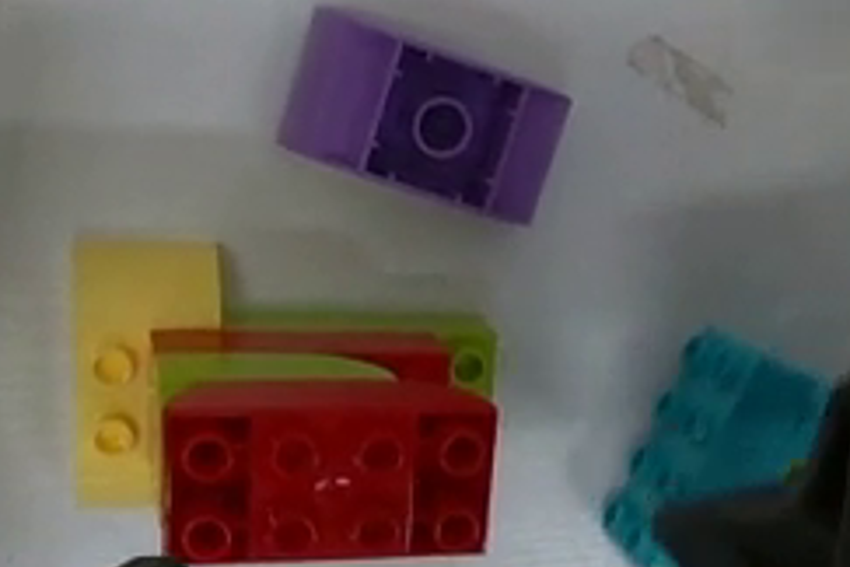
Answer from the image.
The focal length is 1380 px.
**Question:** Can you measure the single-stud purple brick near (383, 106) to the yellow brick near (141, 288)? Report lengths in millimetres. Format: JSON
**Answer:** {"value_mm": 66}

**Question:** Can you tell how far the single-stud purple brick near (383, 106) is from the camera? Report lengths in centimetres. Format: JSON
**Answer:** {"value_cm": 29.7}

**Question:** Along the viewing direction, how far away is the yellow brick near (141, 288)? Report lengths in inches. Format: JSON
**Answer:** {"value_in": 11.9}

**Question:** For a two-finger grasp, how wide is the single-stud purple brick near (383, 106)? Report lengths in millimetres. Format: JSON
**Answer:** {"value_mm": 30}

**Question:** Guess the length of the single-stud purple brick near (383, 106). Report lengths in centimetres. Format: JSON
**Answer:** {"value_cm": 5.9}

